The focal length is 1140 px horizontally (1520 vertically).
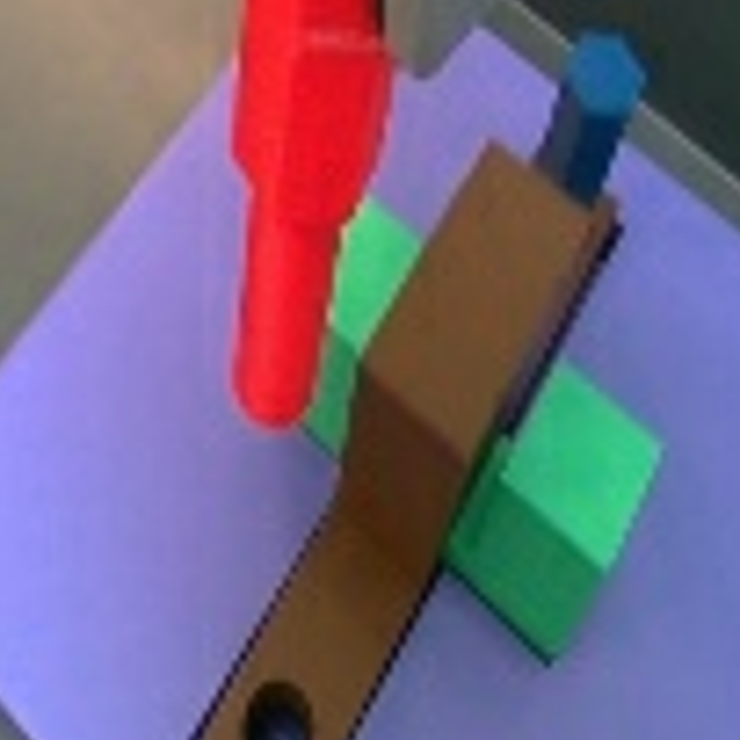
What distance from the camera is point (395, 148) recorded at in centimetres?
37.6

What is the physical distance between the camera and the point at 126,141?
428 mm

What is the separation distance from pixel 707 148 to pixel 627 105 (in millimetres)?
166

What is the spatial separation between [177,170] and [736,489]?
0.19 m

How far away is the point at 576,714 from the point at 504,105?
0.497 ft

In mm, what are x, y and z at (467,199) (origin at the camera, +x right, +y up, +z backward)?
(24, 32, -278)

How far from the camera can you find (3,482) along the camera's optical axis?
0.32m

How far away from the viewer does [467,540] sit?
31.8cm

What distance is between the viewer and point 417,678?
0.32 meters

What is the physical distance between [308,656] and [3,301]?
0.17 meters

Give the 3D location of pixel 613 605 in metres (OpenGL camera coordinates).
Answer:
(0.068, -0.049, -0.334)

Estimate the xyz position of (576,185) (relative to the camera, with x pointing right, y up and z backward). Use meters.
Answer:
(0.060, 0.042, -0.335)

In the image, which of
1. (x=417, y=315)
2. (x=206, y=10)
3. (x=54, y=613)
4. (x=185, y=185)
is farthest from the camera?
(x=206, y=10)

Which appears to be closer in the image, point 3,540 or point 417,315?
point 417,315

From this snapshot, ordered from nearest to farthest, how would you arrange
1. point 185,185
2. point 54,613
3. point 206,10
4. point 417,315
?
point 417,315
point 54,613
point 185,185
point 206,10

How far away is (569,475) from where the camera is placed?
28.5 centimetres

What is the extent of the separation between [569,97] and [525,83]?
0.256ft

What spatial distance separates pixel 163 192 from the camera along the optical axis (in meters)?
0.36

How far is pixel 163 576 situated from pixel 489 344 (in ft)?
0.37

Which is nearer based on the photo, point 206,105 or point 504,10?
point 206,105

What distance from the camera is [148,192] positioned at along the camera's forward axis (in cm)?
36.1

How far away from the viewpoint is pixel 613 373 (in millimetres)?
358

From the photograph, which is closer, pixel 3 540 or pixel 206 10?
pixel 3 540
